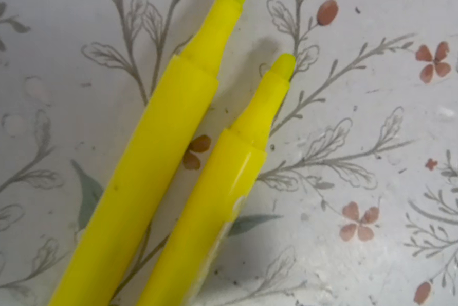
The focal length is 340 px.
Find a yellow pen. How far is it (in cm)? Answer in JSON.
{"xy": [178, 106], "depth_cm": 9.1}
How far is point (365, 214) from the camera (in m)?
0.11
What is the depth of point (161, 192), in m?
0.10
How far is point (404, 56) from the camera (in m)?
0.10
